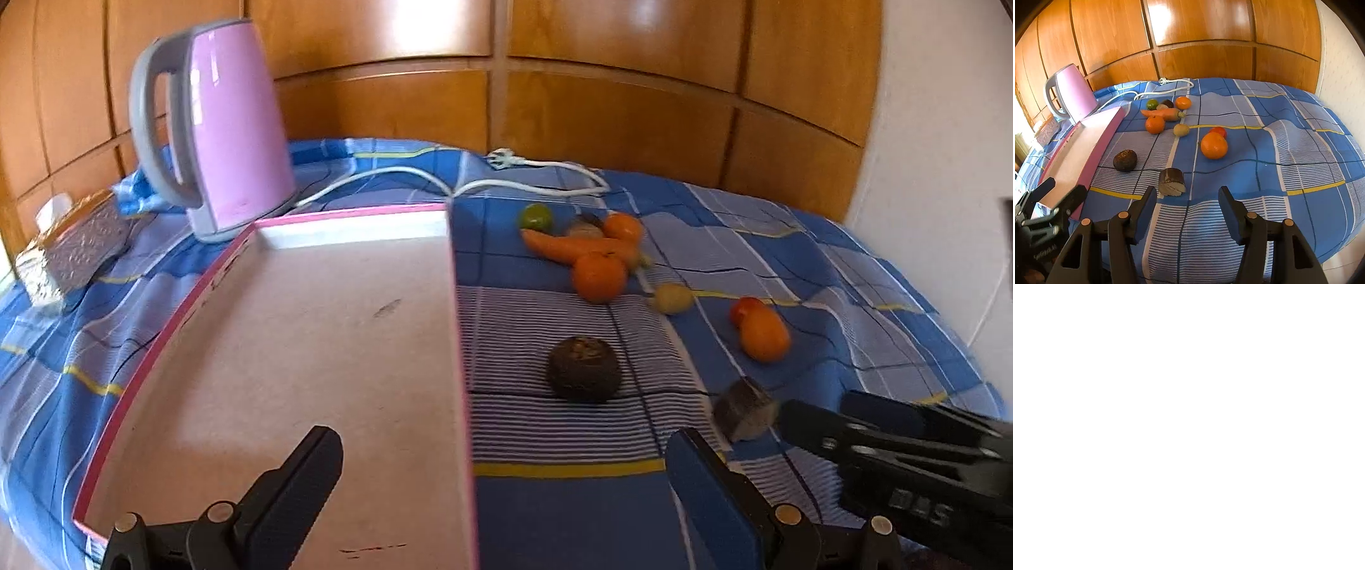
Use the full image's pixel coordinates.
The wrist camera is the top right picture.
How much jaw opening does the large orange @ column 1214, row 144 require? 1.6 inches.
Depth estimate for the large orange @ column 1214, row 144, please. 7.3 inches.
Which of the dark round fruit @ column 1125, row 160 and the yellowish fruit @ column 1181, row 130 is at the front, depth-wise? The dark round fruit.
